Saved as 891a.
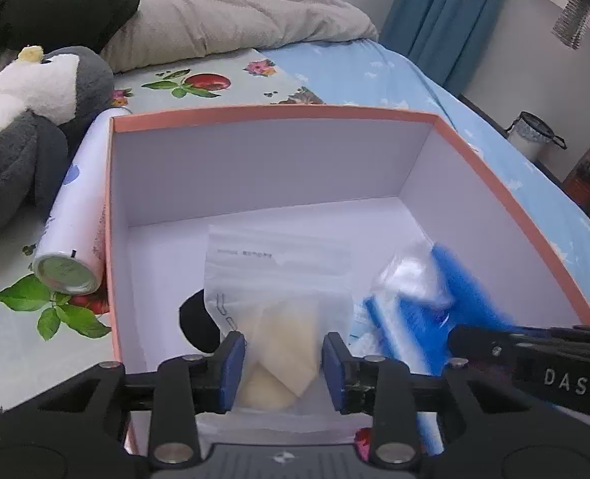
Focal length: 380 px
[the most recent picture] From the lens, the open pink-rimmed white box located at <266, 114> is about twenty-nine centimetres away.
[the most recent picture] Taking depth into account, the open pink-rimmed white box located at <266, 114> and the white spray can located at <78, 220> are seventeen centimetres apart.
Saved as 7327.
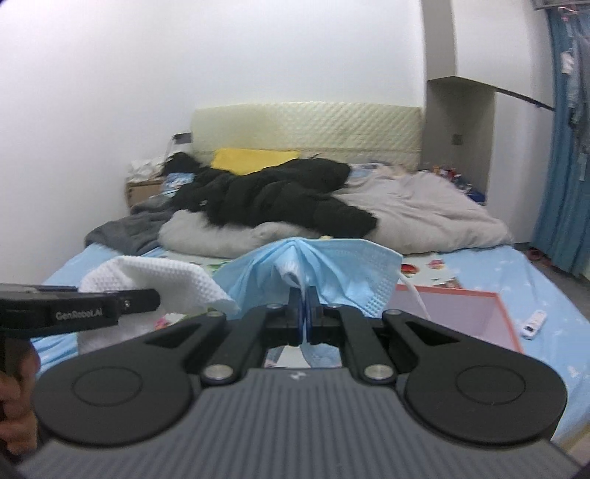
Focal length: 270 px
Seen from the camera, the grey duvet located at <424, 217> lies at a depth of ninety-three centimetres.
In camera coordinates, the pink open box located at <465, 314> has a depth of forty-six centimetres.
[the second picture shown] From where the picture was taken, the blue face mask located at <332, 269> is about fifteen centimetres away.
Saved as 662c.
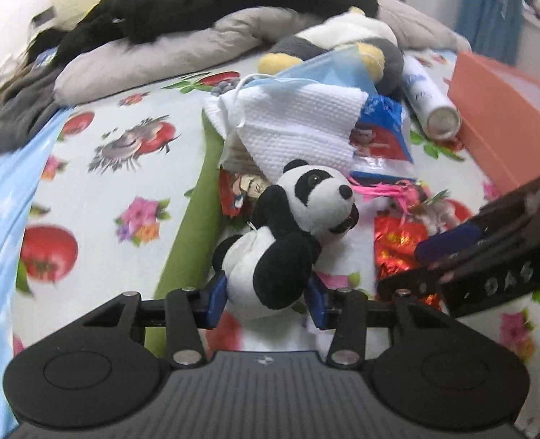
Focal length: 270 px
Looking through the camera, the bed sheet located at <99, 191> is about twenty-five centimetres away.
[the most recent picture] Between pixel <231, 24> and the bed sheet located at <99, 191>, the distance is thirty-eight centimetres.
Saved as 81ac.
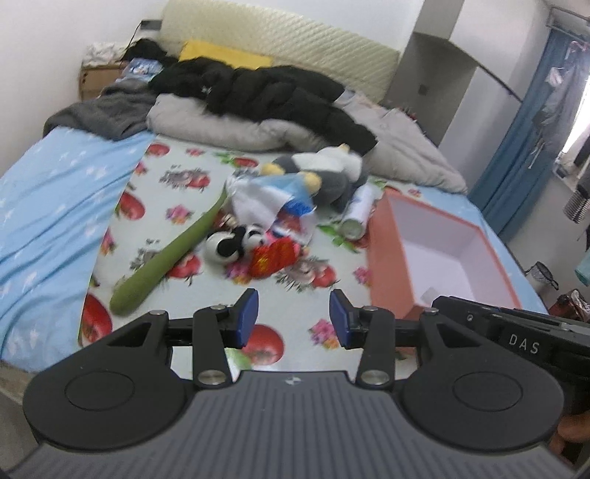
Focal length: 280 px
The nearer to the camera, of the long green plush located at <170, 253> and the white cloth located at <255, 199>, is the long green plush.
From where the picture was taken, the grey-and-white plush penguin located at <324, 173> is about sixty centimetres away.
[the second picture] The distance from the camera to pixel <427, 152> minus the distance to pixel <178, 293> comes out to one hundred seventy-nine centimetres.
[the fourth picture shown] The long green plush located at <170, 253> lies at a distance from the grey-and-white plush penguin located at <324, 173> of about thirty-seven centimetres.
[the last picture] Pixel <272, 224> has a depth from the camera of fifty-one centimetres.
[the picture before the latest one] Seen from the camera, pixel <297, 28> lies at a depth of forty-four centimetres.
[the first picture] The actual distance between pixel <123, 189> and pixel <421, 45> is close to two hundred twenty-four centimetres.
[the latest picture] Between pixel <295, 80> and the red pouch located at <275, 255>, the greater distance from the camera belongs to pixel <295, 80>.
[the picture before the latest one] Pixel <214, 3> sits forty-one centimetres from the camera.
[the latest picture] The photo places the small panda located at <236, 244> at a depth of forty-four centimetres.
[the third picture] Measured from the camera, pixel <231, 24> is forty centimetres away.
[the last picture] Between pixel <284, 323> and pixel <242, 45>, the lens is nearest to pixel <284, 323>.
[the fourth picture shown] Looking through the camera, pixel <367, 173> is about seventy-five centimetres away.
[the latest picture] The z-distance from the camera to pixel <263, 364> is thirty-five centimetres.
